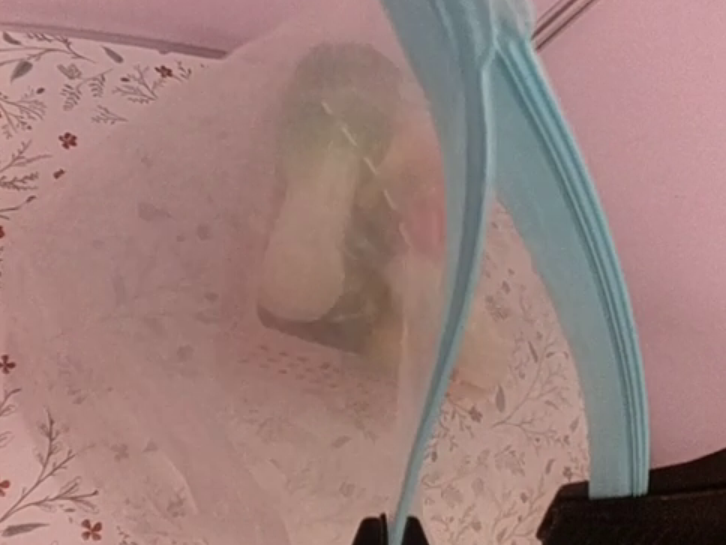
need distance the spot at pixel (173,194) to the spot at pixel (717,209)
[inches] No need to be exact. 26 inches.
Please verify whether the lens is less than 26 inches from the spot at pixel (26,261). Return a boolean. True
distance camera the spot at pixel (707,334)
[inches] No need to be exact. 23 inches.
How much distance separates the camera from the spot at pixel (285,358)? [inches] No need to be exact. 15 inches.
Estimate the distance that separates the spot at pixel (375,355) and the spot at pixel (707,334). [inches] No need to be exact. 19 inches.
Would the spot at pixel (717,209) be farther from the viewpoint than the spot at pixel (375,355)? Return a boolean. True
